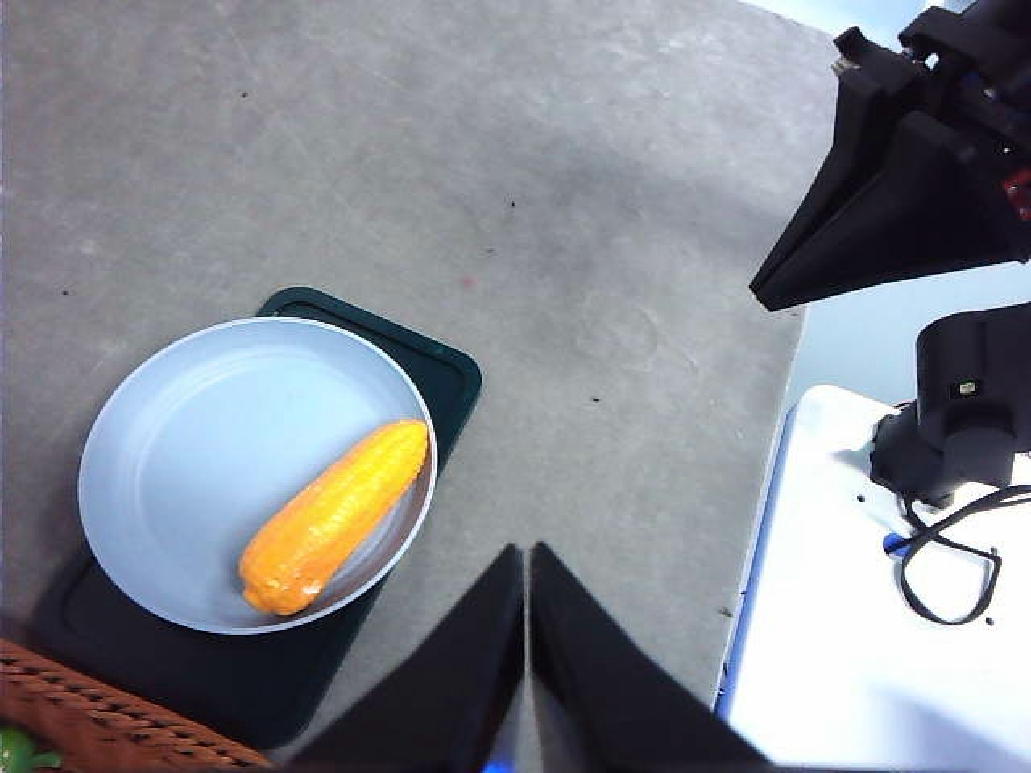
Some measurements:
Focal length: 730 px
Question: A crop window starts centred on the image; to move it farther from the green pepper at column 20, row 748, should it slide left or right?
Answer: right

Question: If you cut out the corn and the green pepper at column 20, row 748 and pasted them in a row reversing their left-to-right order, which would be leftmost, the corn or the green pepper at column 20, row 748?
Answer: the corn

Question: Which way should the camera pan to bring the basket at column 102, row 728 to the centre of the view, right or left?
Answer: left

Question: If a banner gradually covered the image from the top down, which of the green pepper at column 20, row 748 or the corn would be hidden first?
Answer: the corn

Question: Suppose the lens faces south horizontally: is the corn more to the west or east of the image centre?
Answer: east

